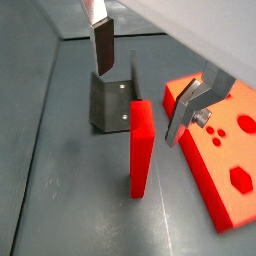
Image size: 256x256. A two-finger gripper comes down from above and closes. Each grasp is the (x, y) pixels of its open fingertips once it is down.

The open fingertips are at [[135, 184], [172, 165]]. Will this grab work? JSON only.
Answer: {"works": false, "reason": "misses"}

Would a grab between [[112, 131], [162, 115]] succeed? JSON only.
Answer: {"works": true}

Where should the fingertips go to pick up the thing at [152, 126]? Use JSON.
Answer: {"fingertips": [[126, 139], [158, 136]]}

